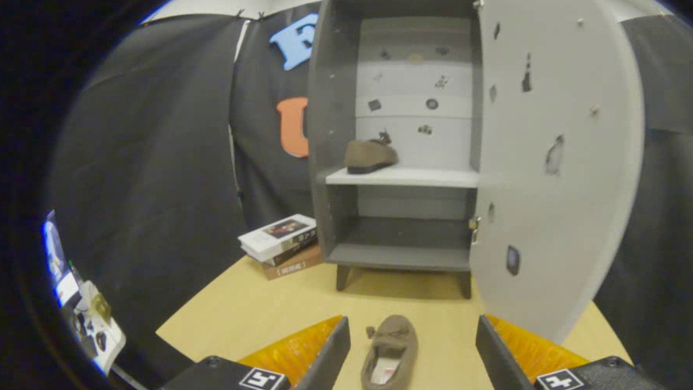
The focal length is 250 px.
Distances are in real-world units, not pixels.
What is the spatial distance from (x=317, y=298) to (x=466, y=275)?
0.43 m

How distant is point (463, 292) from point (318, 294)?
390 millimetres

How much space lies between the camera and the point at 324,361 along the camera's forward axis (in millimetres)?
91

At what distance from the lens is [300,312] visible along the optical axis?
1.751 ft

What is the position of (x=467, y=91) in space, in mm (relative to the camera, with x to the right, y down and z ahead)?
(336, -375, 631)

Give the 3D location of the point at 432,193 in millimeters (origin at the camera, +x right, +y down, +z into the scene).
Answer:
(265, -7, 744)

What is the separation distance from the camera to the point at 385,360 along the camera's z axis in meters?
0.33

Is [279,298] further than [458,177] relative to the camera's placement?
Yes

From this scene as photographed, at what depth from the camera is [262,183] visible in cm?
111.7

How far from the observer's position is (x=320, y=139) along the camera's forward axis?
0.54m

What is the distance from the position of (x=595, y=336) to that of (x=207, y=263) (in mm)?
1433

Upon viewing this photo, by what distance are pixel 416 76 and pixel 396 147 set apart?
0.27 meters

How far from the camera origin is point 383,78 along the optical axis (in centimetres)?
70.0

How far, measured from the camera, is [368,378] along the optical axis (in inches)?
10.88

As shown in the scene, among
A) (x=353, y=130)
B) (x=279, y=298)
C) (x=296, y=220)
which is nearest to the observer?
(x=279, y=298)

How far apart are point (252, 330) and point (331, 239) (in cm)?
32.4

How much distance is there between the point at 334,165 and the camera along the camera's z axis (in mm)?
610

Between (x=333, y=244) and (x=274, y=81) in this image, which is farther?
(x=274, y=81)

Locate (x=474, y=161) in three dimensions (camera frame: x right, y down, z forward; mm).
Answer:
(346, -116, 622)

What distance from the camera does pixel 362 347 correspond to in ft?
1.31

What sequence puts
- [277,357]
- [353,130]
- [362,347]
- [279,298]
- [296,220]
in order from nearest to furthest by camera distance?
[277,357], [362,347], [279,298], [353,130], [296,220]

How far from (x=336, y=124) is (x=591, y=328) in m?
0.89

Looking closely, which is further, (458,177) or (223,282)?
(223,282)
